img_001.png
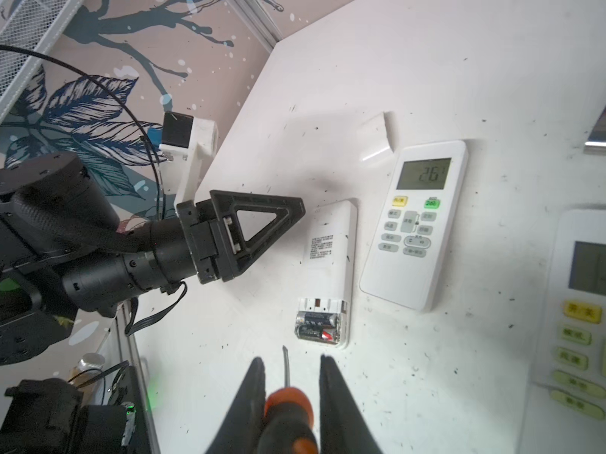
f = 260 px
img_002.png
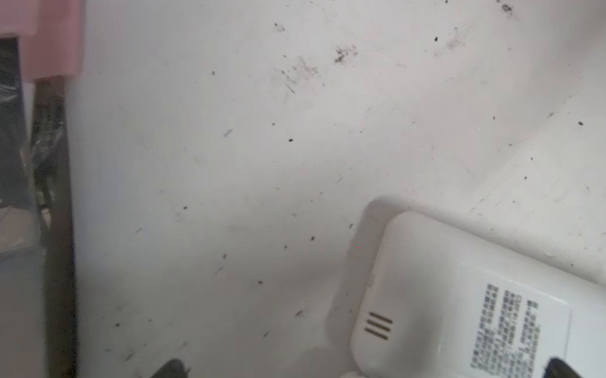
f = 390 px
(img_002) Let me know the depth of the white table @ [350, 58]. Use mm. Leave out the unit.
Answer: 165
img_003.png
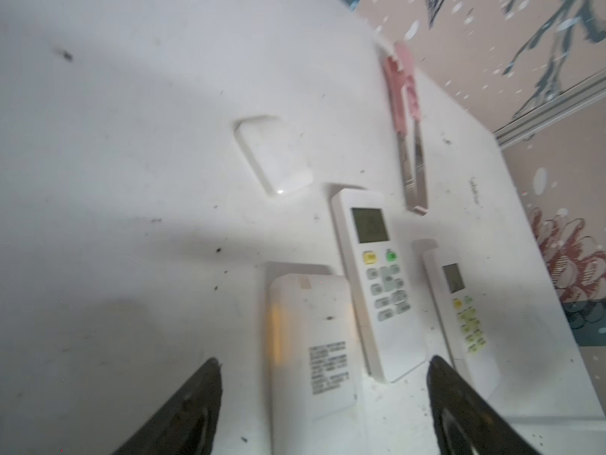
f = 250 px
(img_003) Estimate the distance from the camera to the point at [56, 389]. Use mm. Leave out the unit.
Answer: 98
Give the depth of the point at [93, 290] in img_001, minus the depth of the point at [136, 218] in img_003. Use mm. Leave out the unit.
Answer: 72
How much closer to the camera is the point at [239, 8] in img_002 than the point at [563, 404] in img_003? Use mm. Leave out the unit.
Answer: 172
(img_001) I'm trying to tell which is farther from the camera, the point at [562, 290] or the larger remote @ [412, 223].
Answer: larger remote @ [412, 223]
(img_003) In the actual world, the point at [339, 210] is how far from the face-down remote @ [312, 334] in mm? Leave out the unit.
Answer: 87
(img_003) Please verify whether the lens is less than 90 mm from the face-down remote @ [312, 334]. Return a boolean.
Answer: false
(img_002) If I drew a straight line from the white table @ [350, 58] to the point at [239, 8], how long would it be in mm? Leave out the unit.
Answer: 54
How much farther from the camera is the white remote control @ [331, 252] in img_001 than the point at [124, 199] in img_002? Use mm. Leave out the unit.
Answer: 83
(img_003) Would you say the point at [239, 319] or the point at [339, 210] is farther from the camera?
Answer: point at [339, 210]
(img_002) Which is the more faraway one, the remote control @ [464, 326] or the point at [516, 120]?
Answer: point at [516, 120]
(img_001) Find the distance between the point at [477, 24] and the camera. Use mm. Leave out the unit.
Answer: 259
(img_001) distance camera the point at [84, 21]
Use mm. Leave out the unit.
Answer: 459
